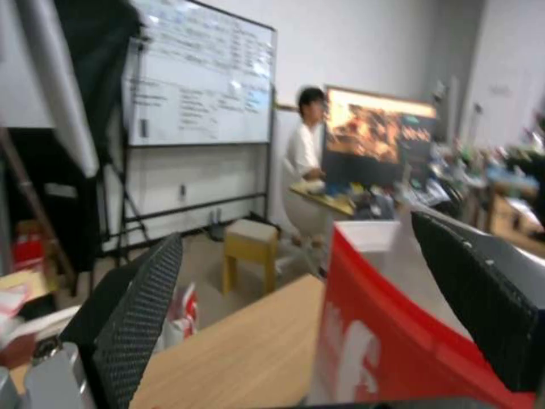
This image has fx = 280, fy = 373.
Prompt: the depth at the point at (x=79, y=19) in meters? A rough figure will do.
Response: 0.8 metres, roughly.

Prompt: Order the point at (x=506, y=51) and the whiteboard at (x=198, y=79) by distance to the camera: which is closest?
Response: Should be the whiteboard at (x=198, y=79).

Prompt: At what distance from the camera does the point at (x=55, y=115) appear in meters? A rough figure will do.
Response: 0.8 metres or so.

